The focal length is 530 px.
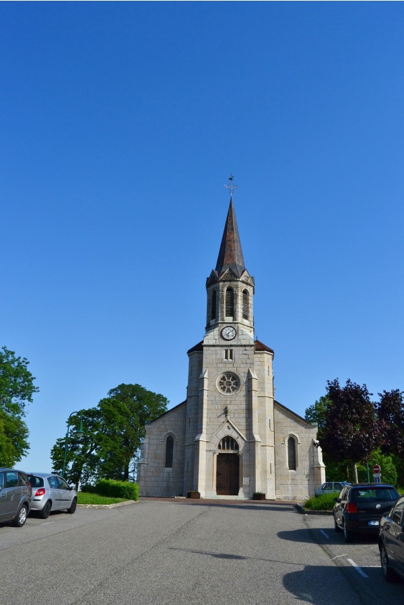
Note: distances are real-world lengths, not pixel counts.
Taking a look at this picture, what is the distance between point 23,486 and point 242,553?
733 centimetres

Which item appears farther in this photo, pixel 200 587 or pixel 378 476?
pixel 378 476

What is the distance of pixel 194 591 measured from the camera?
7.12m

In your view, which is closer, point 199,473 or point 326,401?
point 199,473

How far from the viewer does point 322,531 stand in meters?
15.5

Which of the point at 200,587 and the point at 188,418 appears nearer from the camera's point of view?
the point at 200,587

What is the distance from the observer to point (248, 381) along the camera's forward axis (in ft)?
144

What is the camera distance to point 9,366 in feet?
168

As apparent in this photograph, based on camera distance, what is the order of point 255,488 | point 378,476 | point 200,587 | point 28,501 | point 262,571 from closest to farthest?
point 200,587 → point 262,571 → point 28,501 → point 378,476 → point 255,488

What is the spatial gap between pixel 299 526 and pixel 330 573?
8590 mm

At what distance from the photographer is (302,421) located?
146 feet

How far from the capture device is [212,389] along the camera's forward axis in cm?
4391

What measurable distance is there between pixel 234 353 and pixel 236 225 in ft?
46.3

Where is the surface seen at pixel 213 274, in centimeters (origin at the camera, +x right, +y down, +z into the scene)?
(102, -257, 4866)

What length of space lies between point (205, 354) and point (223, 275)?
7.52 meters

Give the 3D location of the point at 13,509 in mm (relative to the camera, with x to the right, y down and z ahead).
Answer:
(-4992, 5492, 14031)

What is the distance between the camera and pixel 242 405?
4297 cm

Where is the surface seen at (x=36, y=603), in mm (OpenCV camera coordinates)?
(-1942, 3548, 6215)

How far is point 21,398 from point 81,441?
9159 mm

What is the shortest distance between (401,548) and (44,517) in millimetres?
12899

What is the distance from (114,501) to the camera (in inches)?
959

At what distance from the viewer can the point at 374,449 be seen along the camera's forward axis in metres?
26.0

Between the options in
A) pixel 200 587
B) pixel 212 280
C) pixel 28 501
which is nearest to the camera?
pixel 200 587
